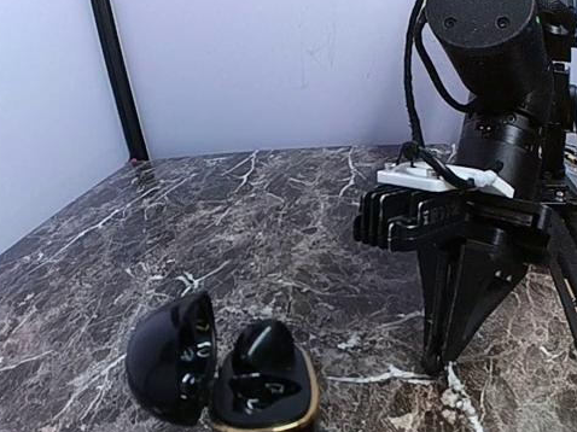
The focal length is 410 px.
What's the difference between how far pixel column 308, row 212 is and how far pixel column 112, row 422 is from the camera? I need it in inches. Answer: 9.6 inches.
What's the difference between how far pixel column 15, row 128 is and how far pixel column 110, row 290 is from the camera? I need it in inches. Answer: 7.2 inches.
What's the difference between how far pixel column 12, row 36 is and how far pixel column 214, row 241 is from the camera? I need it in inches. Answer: 3.8 inches.
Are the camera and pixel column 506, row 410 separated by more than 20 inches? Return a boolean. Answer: false
